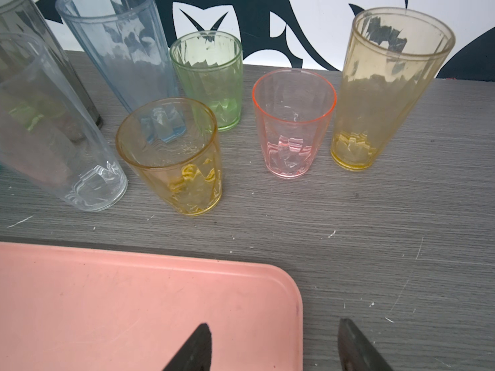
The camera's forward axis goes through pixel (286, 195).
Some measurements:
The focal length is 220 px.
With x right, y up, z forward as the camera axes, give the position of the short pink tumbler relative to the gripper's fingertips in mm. [17, 113, 118]
